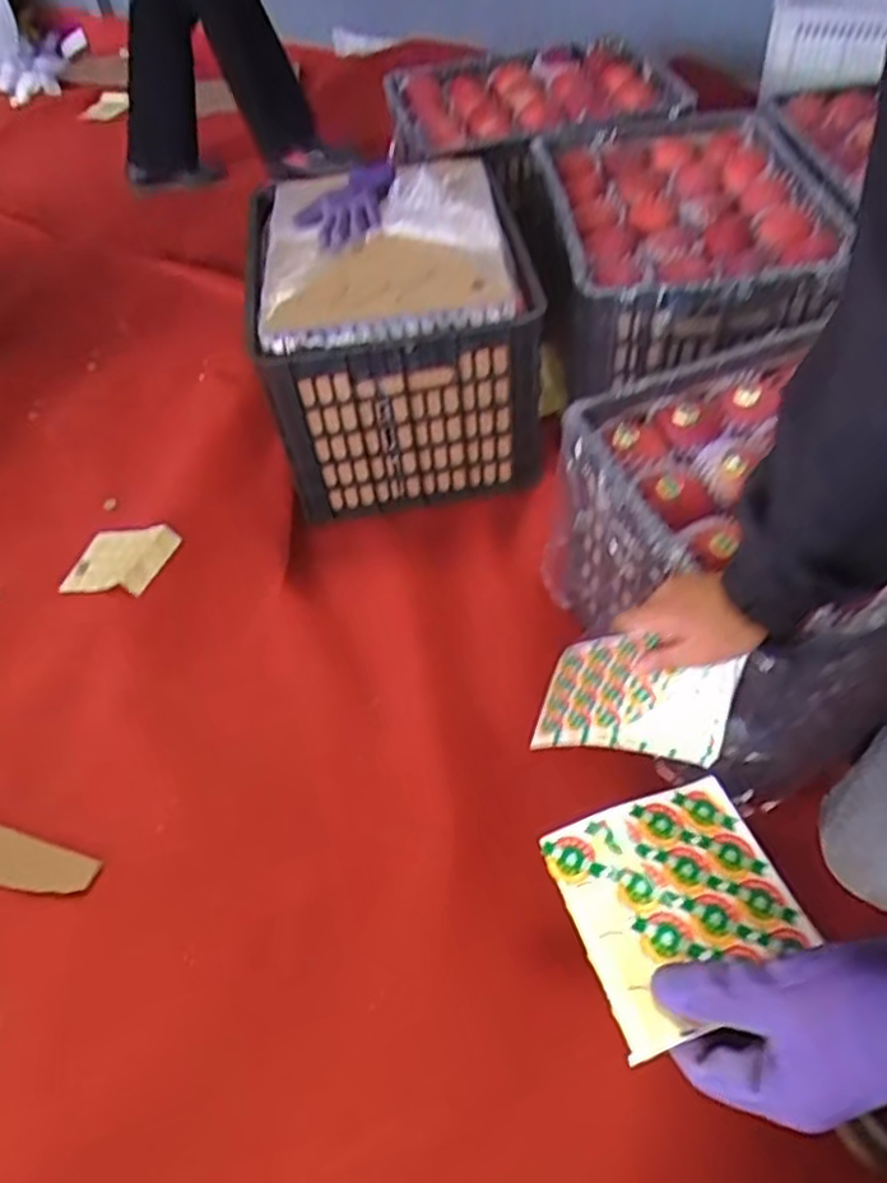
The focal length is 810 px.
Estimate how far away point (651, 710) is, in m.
0.682
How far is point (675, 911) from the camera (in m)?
0.420
